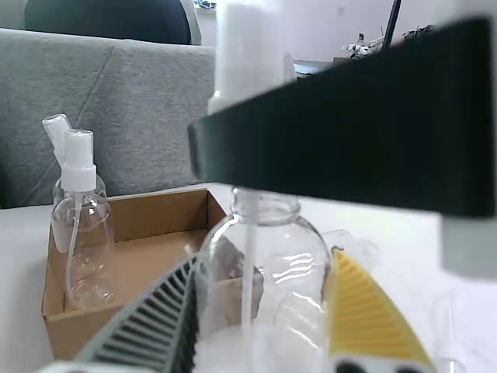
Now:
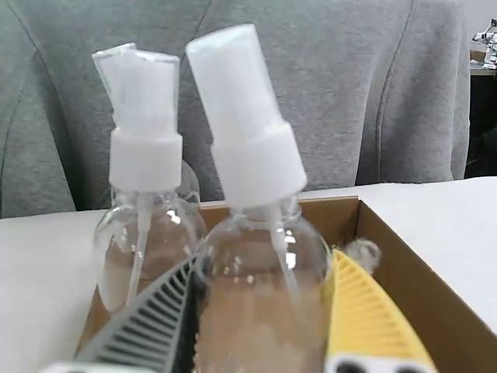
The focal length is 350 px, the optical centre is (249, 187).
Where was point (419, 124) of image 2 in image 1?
hidden
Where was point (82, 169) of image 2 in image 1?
[6, 178]
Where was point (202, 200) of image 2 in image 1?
[108, 195]
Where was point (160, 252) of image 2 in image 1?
[86, 220]
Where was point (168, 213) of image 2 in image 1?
[90, 201]
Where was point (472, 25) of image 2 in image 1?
[344, 39]
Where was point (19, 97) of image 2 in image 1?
out of view
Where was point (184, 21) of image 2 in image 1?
[88, 71]
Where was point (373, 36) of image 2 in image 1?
hidden
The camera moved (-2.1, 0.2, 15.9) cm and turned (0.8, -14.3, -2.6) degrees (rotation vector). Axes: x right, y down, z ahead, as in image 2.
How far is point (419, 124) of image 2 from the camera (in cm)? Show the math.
Same point in image 1: hidden, so can't triangulate
Depth ≈ 39.8 cm
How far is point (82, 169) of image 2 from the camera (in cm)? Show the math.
Same point in image 1: (6, 178)
Lens distortion: small
With the camera's turn undone = (6, 178) rotated by (-0.8, 14.3, 2.6) degrees = (119, 176)
Parallax in x = 119 − 82 = 37 px
Pixels from centre = 119 − 249 = -130 px
Depth = (focal length × move right − pixels from centre × move ahead) ÷ parallax = (350 × (-2.1) − (-130) × 15.9) ÷ 37 = (-735 − (-2067)) ÷ 37 = 1332 ÷ 37 = 36.0 cm
